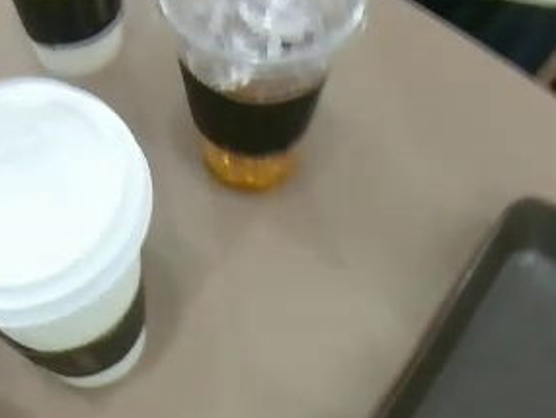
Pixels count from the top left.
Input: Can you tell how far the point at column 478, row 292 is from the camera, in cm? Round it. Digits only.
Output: 39
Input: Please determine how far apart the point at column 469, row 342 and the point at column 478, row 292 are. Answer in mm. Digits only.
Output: 30
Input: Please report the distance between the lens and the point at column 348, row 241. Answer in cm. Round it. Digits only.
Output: 41
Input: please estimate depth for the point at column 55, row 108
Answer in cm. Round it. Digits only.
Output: 24
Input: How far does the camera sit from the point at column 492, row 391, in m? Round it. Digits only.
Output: 0.38
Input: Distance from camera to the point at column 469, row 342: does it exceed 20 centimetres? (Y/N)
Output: Y
